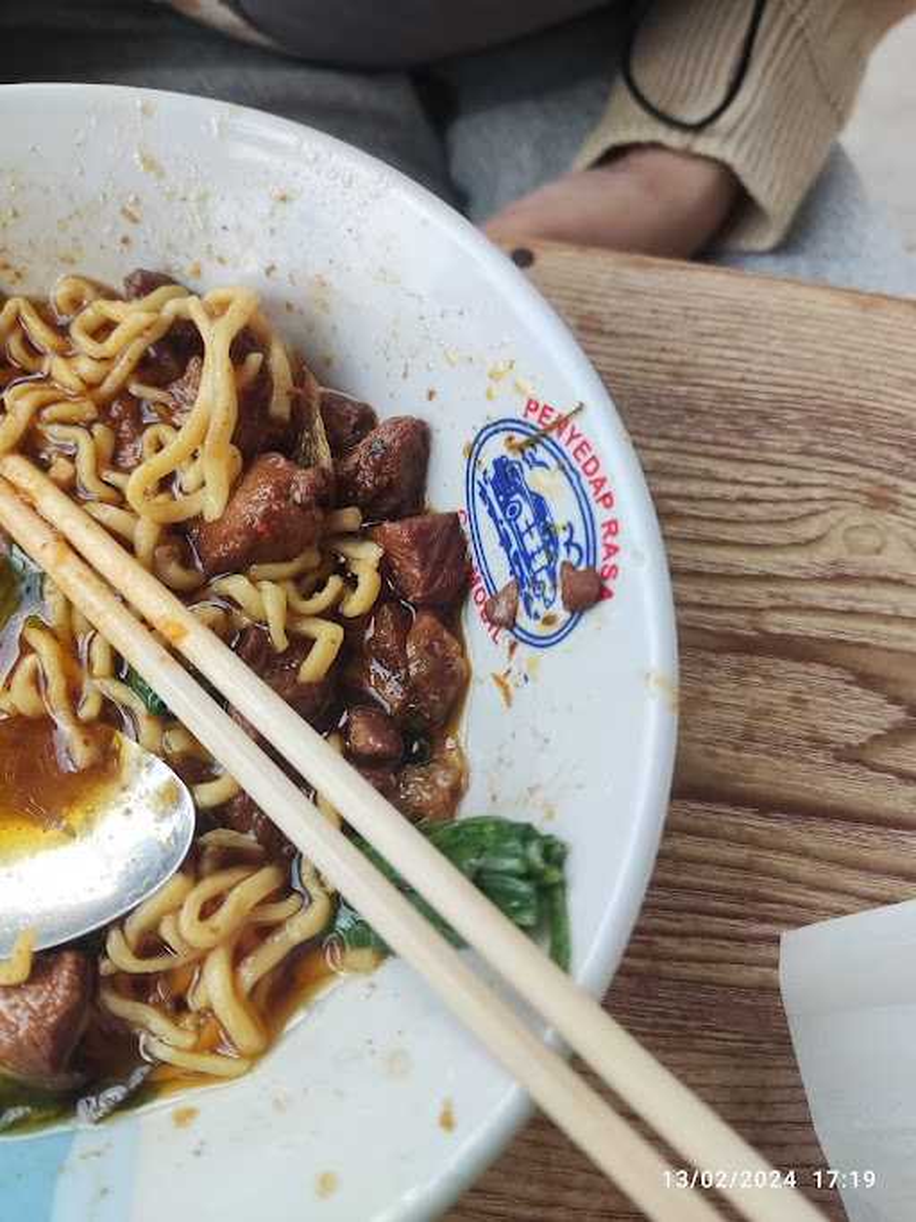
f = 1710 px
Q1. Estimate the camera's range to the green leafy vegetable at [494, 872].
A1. Roughly 11.0 in

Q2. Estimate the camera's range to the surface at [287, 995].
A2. Roughly 11.9 in

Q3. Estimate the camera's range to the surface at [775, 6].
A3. Roughly 17.8 in

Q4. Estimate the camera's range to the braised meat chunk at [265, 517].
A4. Roughly 12.7 in

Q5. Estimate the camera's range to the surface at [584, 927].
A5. Roughly 10.4 in

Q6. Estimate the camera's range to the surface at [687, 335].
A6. Roughly 14.7 in

